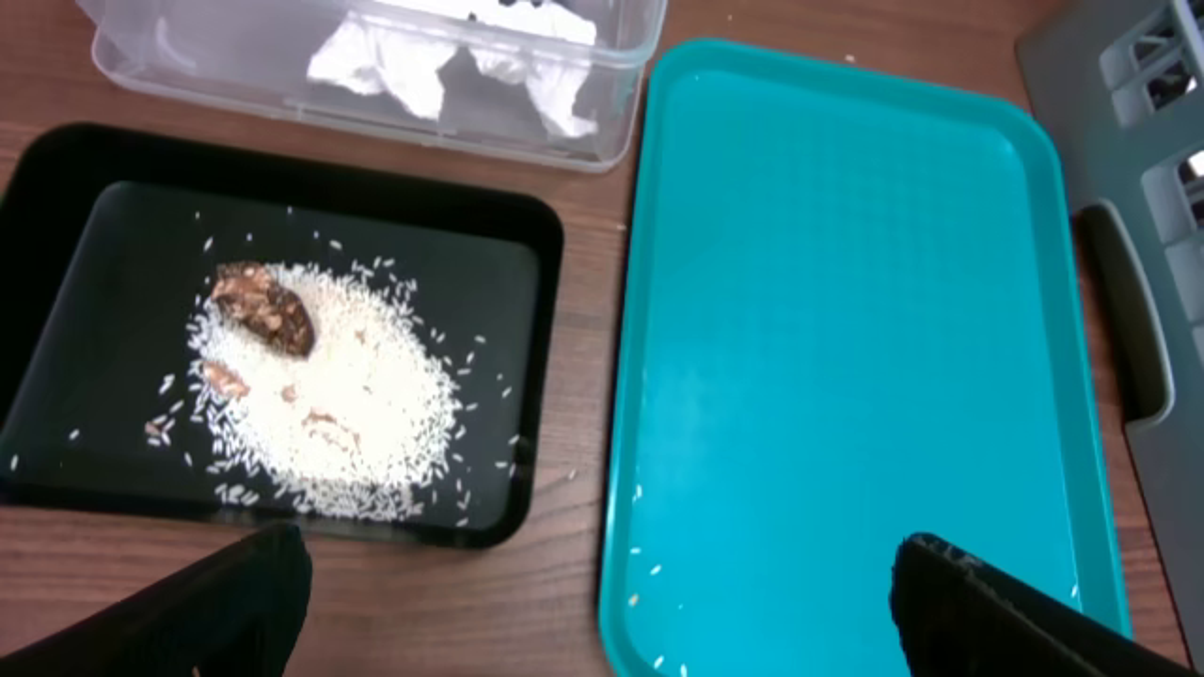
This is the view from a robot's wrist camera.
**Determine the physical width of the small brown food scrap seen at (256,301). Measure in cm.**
2.7

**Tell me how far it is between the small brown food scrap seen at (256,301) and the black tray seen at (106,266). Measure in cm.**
9.3

